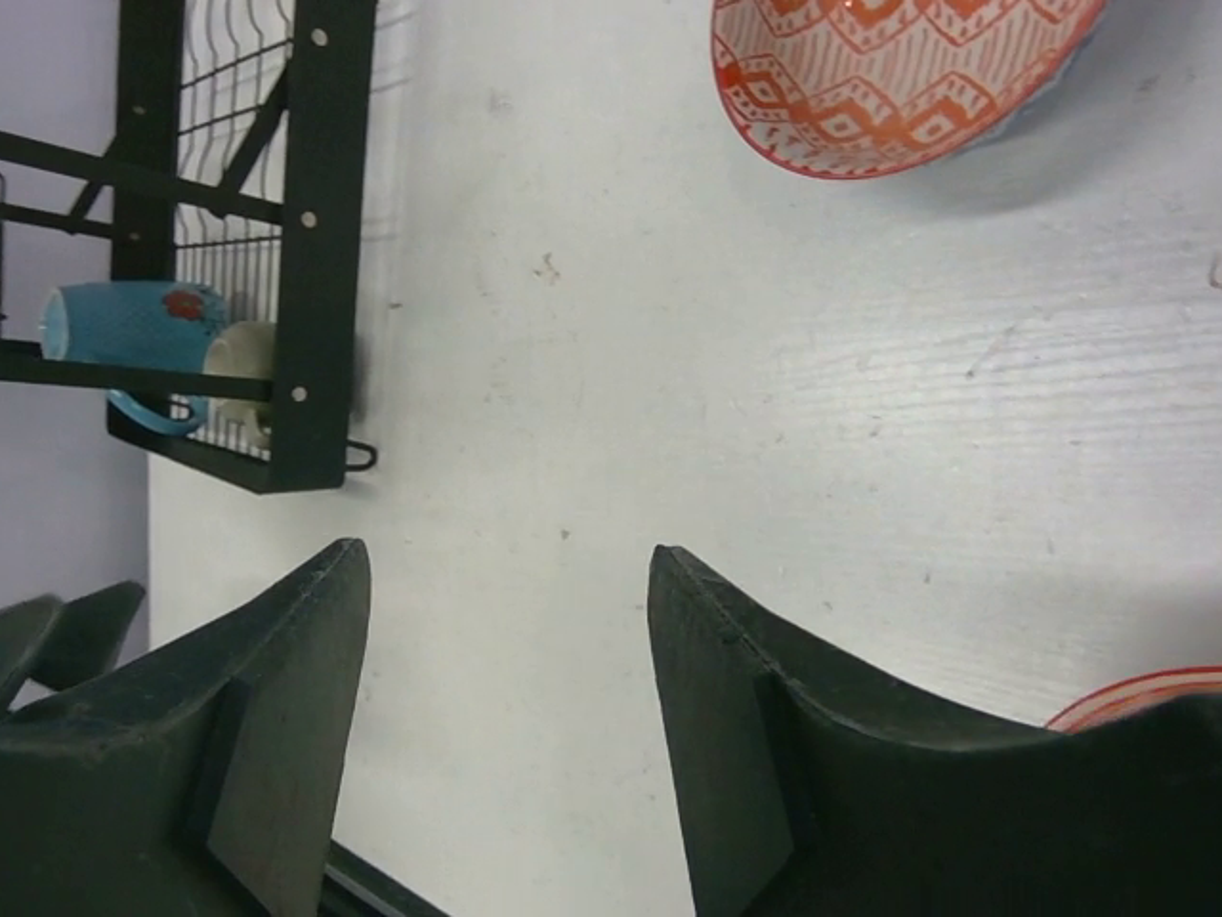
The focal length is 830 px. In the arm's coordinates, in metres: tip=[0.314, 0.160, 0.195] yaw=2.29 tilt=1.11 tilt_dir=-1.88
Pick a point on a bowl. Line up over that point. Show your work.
Bowl: at (869, 85)
Where the gripper would land: (917, 512)
Gap right in the image ~ -0.010 m
Gap up in the image ~ 0.144 m
Image right, in the arm's axes = (cos(yaw), sin(yaw)) = (cos(2.29), sin(2.29)) = (-0.659, 0.752)
Image up, in the arm's axes = (-sin(yaw), cos(yaw)) = (-0.752, -0.659)
Move = gap right * image right + gap up * image up = -0.010 * (-0.659, 0.752) + 0.144 * (-0.752, -0.659) = (-0.102, -0.102) m
Goal = tip + move = (0.314, 0.160) + (-0.102, -0.102) = (0.212, 0.058) m
Distance to move = sqrt((-0.102)**2 + (-0.102)**2) = 0.144 m
Already lined up (within 0.02 m)? 0.144 >= 0.02, so no
